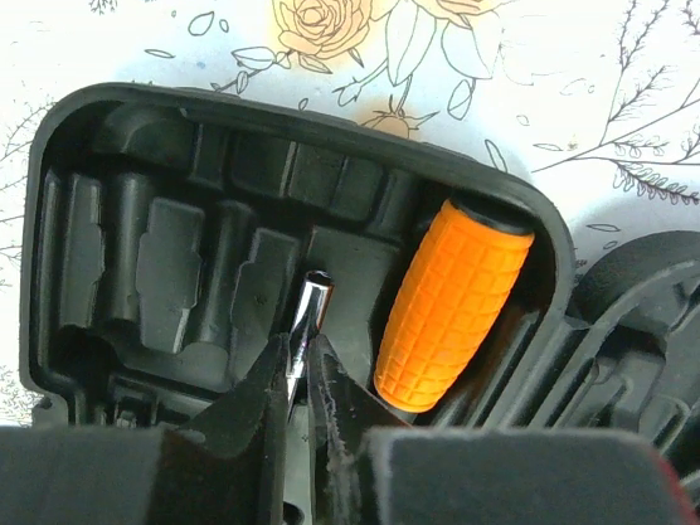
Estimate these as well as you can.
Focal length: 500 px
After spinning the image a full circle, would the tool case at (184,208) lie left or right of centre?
left
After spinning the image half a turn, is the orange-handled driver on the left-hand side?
yes
